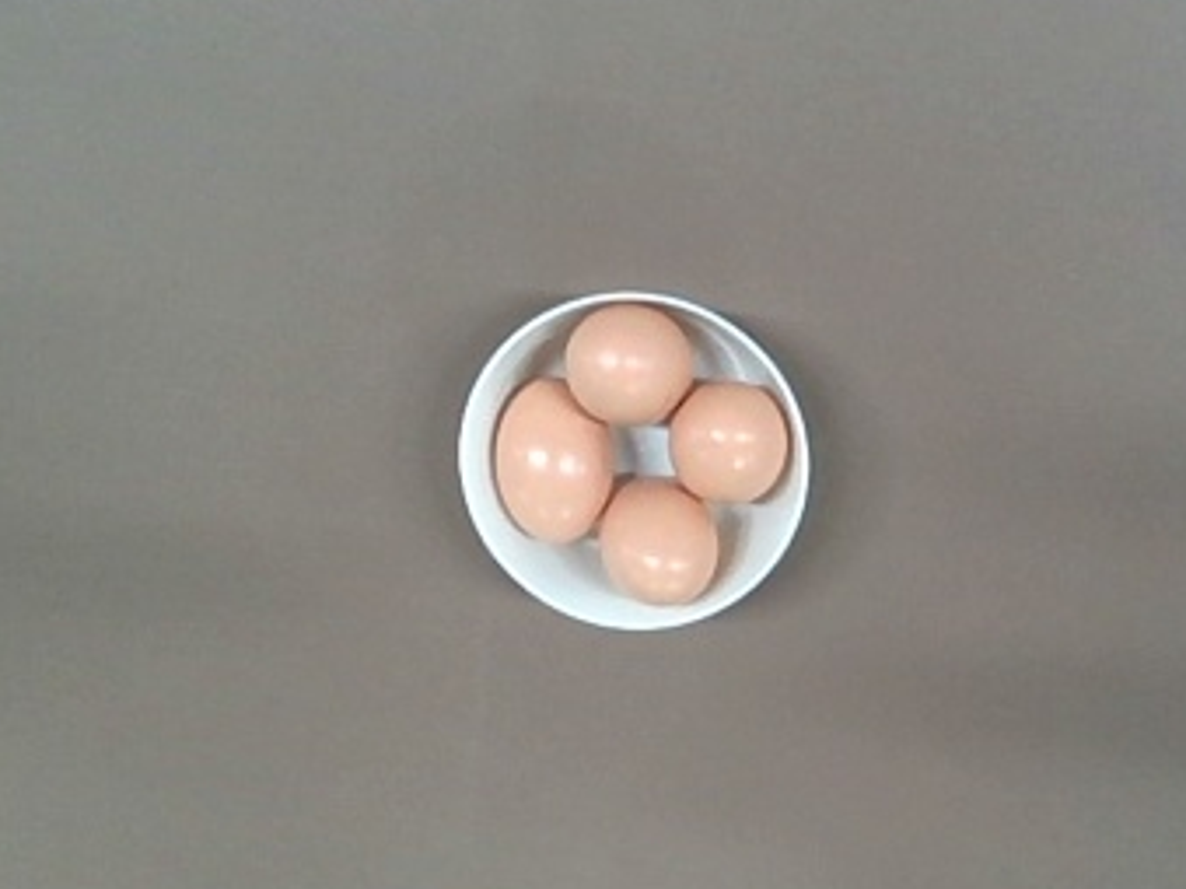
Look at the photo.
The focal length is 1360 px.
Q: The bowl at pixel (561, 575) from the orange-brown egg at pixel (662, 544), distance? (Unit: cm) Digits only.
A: 4.5
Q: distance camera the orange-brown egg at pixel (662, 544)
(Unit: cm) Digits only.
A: 46.8
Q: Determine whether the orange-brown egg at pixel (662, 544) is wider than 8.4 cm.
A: No
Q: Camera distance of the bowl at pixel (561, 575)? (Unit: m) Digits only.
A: 0.489
